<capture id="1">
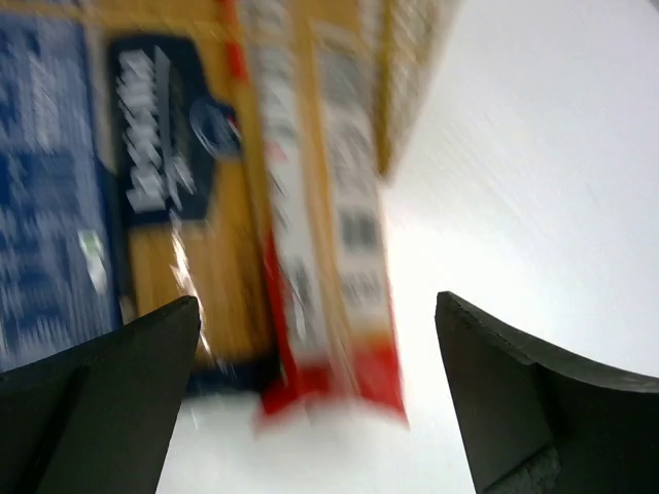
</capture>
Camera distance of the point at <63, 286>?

6.8 in.

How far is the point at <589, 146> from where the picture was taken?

10.8 in.

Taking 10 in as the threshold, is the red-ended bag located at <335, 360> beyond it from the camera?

No.

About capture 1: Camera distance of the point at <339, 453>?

9.0 in.

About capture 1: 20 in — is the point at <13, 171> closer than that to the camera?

Yes.

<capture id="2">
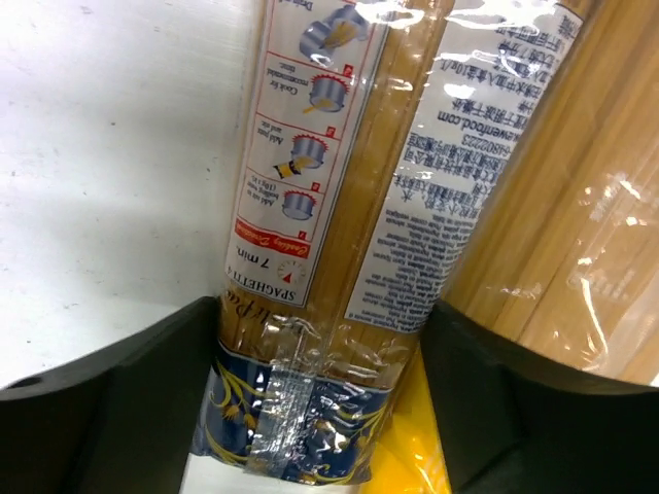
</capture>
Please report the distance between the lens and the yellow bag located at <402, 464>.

5.8 in.

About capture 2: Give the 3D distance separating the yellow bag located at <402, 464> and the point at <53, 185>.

6.0 in.

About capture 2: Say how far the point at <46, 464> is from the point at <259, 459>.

3.5 in.

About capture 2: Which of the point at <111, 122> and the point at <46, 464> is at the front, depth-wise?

The point at <46, 464>.

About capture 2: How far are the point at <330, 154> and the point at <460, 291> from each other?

2.6 in.

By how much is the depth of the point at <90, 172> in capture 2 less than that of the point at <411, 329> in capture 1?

4.6 in.

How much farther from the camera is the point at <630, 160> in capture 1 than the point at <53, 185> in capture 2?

5.9 in.

